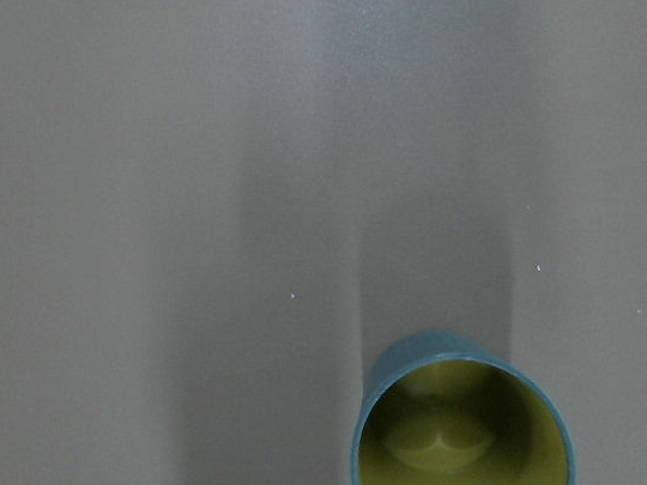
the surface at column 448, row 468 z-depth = 11.6 in
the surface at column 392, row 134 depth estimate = 12.1 in
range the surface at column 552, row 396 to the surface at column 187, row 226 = 8.7 in
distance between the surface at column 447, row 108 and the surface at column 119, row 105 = 7.4 in
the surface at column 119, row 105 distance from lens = 12.7 in
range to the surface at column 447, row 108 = 12.0 in
